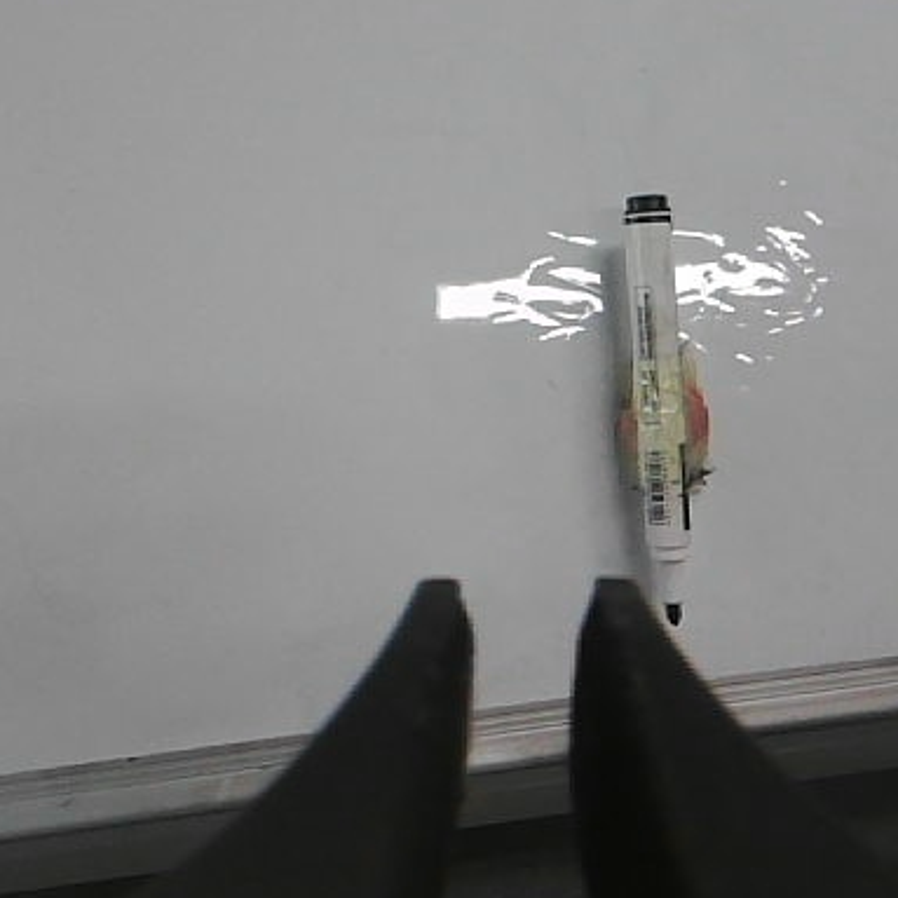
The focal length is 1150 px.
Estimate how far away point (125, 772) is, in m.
0.358
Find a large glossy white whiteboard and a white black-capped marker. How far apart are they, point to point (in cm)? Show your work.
Large glossy white whiteboard: pixel (200, 242), depth ~ 36.6 cm
White black-capped marker: pixel (655, 406), depth ~ 36.0 cm
Gap across the image ~ 15.2 cm
Depth gap = 36.6 - 36.0 = 0.6 cm
Distance = sqrt(gap across the image**2 + depth gap**2) = sqrt(15.2**2 + 0.6**2) = 15.2 cm
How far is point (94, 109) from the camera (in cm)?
36.3
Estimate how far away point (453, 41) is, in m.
0.378
